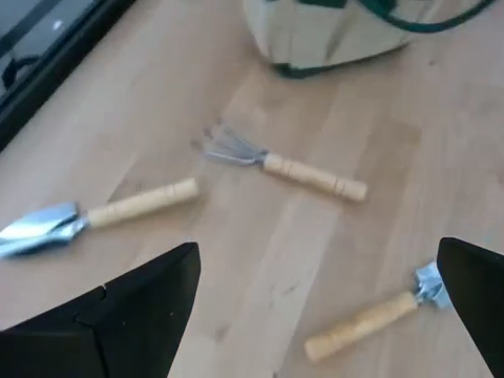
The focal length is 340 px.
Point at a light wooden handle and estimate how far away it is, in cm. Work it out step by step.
Position in the image: (175, 193)
Opposite edges: (88, 221), (197, 186)
Span in pixels = √((197 − 88)² + (221 − 186)²) = 114 px
True span ≈ 9.2 cm
Distance = focal length × true span ÷ span in pixels = 340 × 9.2 ÷ 114 = 27.4 cm
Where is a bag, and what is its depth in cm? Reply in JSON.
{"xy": [316, 35], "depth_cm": 28.6}
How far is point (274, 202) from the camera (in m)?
0.30
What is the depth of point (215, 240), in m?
0.28
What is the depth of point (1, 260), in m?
0.26
